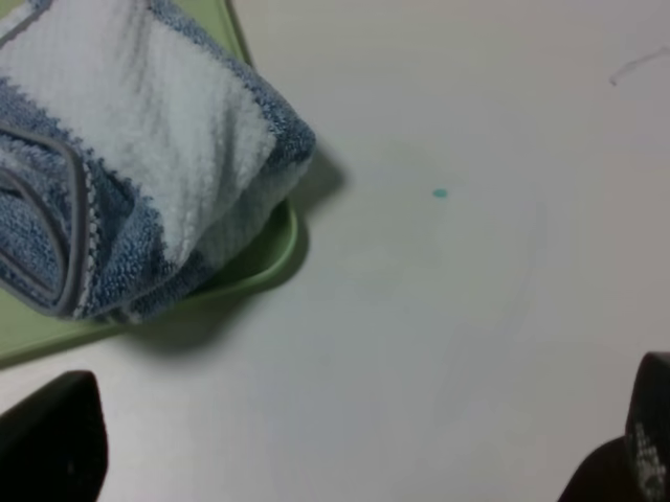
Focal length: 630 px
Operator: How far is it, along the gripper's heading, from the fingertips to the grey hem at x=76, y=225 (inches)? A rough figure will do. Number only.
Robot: 6
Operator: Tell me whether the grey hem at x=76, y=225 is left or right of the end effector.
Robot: left
